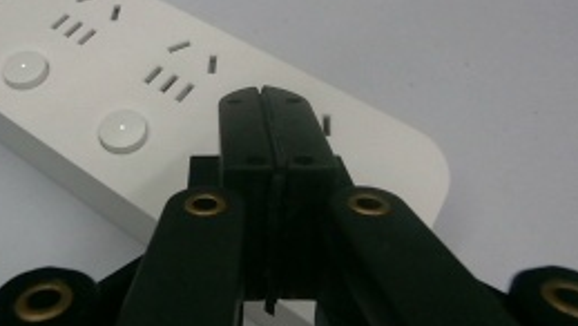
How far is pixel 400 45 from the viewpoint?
209mm

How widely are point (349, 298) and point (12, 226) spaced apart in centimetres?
13.1

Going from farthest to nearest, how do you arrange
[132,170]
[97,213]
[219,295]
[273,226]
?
[97,213] > [132,170] > [273,226] > [219,295]

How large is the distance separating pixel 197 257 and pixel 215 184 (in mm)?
29

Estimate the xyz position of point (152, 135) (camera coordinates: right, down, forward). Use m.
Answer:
(-0.041, -0.008, 0.142)

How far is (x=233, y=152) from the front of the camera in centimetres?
8.8

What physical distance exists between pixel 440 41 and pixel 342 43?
0.135 feet

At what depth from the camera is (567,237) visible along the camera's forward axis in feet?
0.56

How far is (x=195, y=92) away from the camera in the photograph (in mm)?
150

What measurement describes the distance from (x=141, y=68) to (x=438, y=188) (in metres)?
0.10

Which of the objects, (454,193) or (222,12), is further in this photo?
(222,12)

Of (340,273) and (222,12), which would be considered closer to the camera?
(340,273)

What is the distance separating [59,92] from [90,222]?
4.5cm

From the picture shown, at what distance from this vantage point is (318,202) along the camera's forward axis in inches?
3.37

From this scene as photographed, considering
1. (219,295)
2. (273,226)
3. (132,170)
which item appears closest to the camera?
(219,295)

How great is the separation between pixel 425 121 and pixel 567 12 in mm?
93

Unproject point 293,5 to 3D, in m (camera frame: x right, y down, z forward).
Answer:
(0.001, -0.070, 0.216)

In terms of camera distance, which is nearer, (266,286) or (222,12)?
(266,286)

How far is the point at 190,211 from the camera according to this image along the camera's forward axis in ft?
0.24

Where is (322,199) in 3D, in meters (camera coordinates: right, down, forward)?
(0.005, 0.006, 0.086)

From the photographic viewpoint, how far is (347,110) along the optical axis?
0.499ft

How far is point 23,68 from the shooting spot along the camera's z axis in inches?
5.81

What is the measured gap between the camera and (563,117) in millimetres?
197
